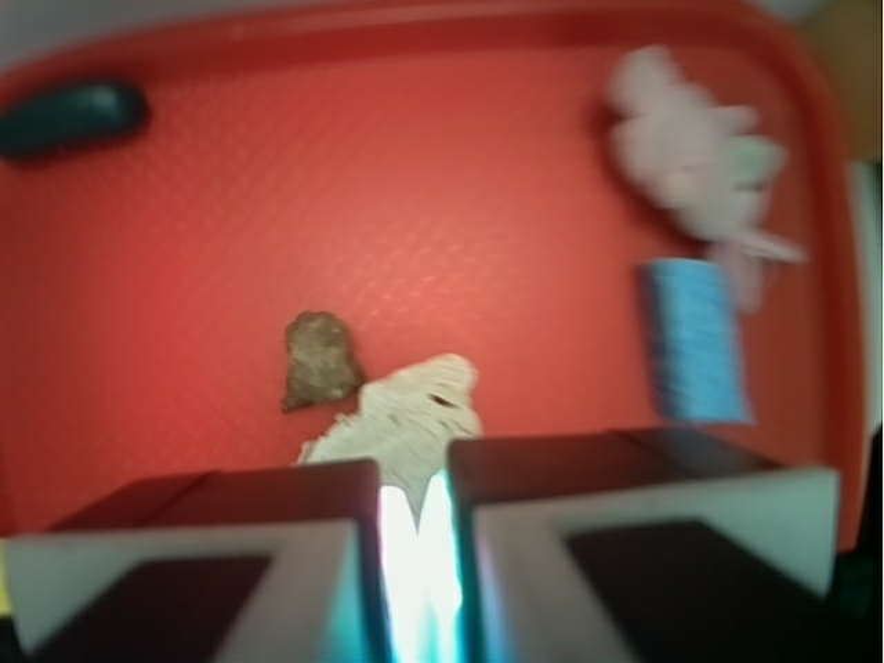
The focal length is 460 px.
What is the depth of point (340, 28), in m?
0.17
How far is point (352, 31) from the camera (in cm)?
17.1
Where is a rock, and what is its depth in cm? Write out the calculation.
Location: (326, 373)
Endpoints: (323, 312), (323, 402)
Apparent span = 402 - 312 = 90 px
True span: about 3.3 cm
Distance from the camera = focal length * true span / apparent span = 460 * 3.3 / 90 = 16.9 cm
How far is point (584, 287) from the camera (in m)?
0.18
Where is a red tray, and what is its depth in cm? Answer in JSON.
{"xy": [391, 166], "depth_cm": 18.1}
